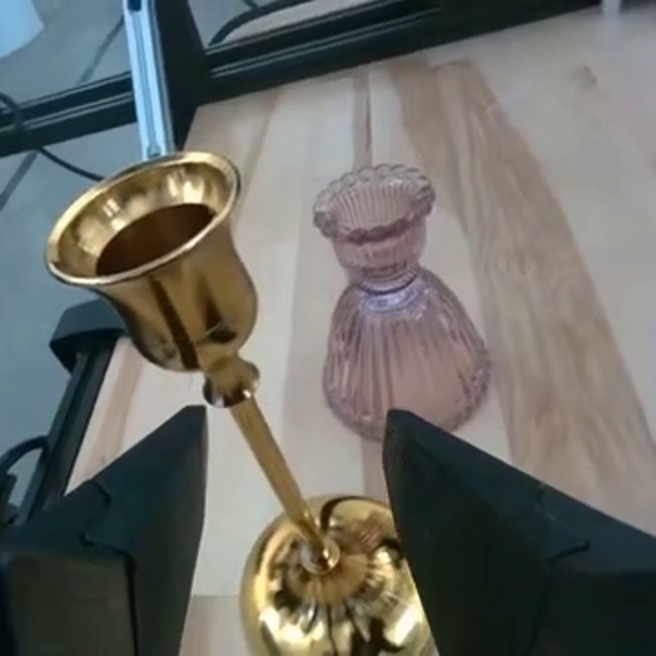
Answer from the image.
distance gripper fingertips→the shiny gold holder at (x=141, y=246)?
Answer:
0.044 meters
